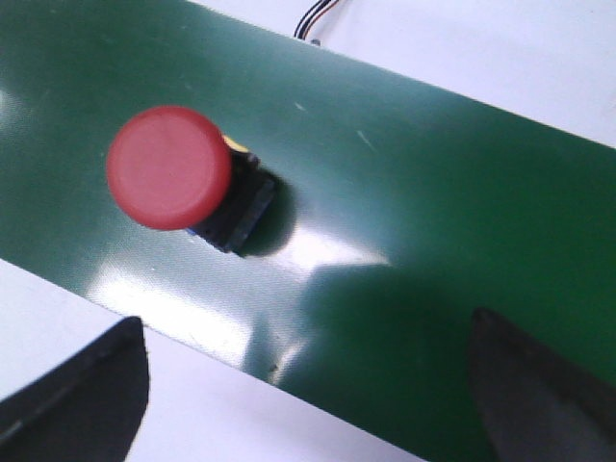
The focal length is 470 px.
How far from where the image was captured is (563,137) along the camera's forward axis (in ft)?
0.67

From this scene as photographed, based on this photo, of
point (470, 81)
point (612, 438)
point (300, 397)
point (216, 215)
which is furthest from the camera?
point (470, 81)

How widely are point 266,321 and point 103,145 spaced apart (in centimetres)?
11.1

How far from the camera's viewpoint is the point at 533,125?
0.20m

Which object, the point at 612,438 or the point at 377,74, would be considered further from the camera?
the point at 377,74

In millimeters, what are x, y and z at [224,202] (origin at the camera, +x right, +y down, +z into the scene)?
(-30, -7, 178)

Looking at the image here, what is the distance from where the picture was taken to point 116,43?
229mm

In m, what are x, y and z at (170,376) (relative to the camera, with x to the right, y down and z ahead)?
(-0.078, 0.091, 0.277)

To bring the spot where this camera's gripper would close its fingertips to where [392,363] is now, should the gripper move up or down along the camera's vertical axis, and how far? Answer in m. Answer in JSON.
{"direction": "down", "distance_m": 0.028}

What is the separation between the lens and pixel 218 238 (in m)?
0.18

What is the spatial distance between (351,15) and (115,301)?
212 millimetres

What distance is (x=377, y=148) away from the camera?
211mm

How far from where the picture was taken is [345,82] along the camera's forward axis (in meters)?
0.22

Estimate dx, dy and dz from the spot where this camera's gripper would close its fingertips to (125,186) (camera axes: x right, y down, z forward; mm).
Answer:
(-53, -41, 18)

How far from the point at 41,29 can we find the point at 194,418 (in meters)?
0.22

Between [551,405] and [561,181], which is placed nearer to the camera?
[551,405]

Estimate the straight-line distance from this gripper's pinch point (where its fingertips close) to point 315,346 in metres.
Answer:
0.09

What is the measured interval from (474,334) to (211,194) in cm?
7.7

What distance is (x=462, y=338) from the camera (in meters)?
0.20

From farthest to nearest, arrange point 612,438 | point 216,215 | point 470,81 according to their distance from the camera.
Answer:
point 470,81 → point 216,215 → point 612,438

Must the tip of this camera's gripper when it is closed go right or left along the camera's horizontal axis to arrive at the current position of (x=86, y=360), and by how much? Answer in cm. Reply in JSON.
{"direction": "left", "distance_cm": 4.5}

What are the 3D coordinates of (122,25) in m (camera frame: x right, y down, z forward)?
(-0.088, -0.094, 0.230)

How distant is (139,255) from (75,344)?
11.0cm

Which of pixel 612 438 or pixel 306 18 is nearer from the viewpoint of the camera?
pixel 612 438

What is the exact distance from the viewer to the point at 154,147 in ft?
0.44

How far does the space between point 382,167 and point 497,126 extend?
52 millimetres

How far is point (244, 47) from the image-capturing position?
22.3 cm
